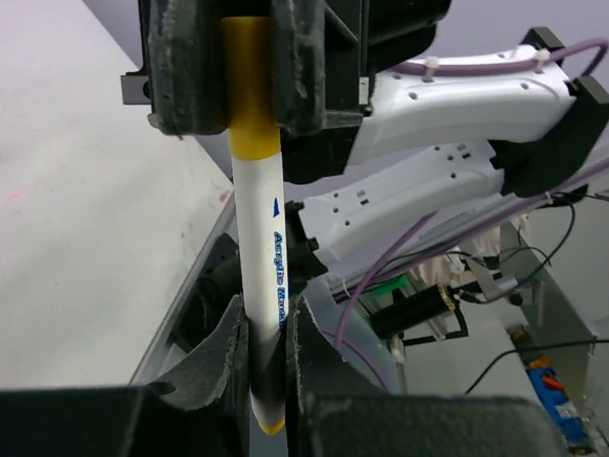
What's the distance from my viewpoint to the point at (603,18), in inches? 21.5
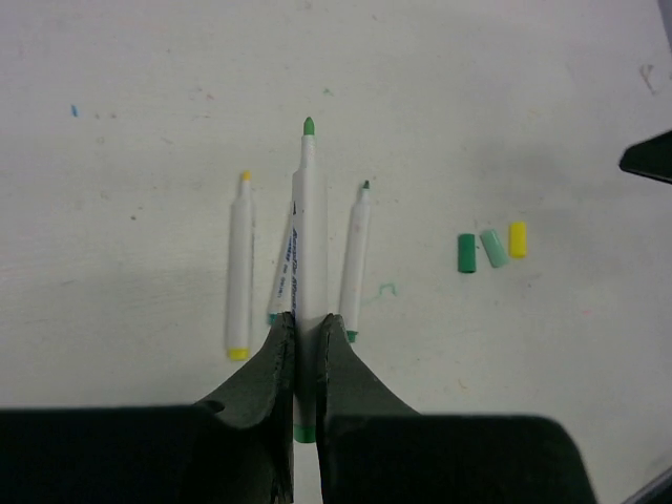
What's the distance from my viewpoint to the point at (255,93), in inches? 10.5
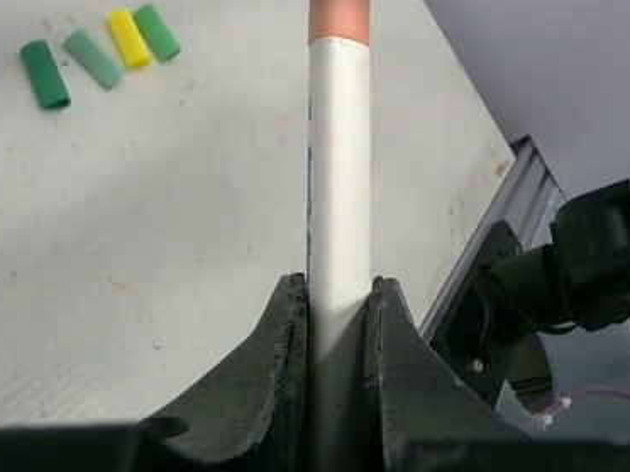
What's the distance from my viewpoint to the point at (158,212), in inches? 13.2
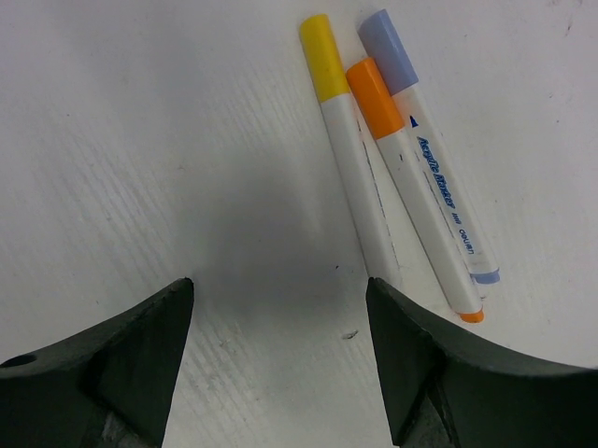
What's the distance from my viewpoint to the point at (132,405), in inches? 3.6
